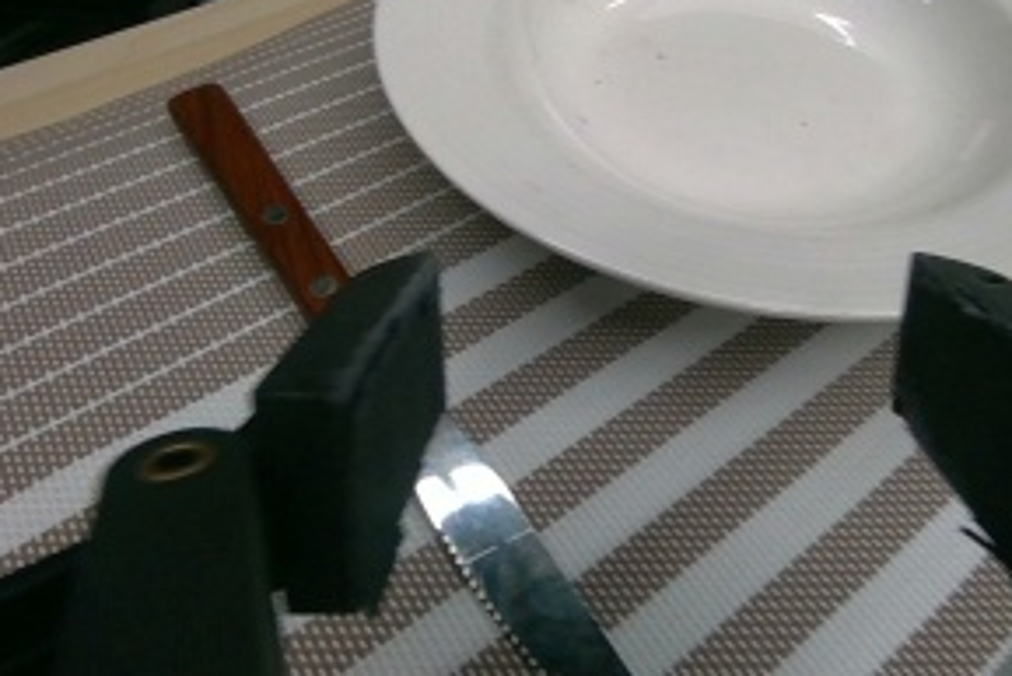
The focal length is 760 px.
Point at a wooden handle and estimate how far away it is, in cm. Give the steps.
Location: (257, 194)
Endpoints: (236, 210), (282, 179)
Size in the image = √((282 - 236)² + (210 - 179)²) = 55 px
Physical size ≈ 1.4 cm
Distance from the camera = focal length · physical size / size in the image = 760 · 1.4 / 55 = 19.3 cm
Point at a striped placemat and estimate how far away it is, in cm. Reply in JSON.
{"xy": [54, 306], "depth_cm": 17.7}
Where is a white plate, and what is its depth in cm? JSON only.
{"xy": [775, 61], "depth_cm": 23.6}
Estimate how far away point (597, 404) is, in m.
0.167
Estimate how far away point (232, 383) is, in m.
0.167
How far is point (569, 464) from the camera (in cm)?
15.8
